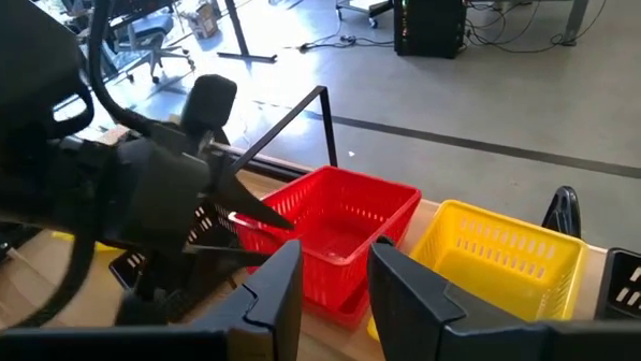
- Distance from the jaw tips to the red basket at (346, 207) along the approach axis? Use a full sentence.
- Projected onto the approach axis, the distance from the fingertips to the red basket at (346, 207) comes to 31.0 centimeters.
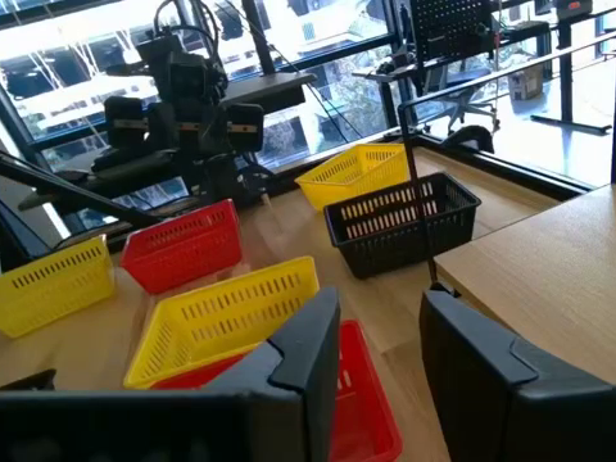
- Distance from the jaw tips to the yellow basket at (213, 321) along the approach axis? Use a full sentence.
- Projected onto the approach axis, the distance from the fingertips to the yellow basket at (213, 321) comes to 25.3 centimeters.
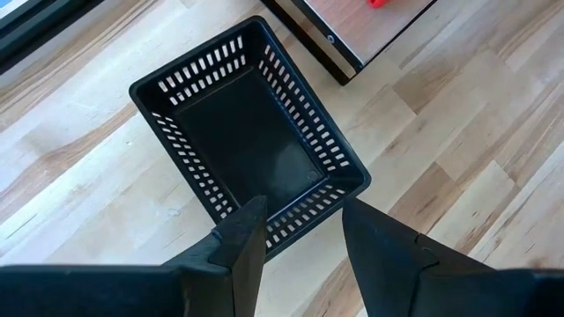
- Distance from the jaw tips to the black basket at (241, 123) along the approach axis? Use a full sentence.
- Projected onto the approach axis, the distance from the fingertips to the black basket at (241, 123) comes to 15.7 centimeters.
